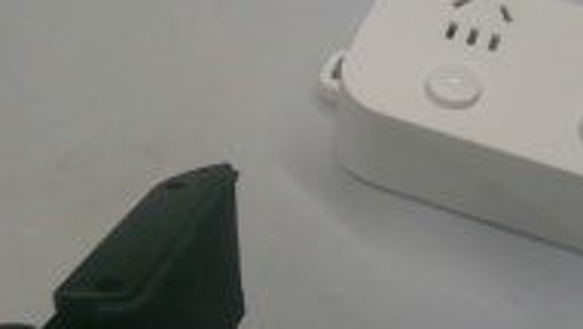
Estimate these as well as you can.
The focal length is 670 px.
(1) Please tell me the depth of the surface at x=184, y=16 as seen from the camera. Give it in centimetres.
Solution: 23.7 centimetres.
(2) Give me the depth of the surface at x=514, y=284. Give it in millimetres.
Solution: 171 millimetres.
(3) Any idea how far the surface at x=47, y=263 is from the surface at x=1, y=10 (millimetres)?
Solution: 105 millimetres.
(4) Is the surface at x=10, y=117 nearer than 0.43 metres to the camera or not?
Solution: Yep.
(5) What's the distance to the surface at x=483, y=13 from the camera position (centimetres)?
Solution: 19.0 centimetres.
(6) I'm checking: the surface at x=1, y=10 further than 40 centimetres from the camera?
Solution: Nope.
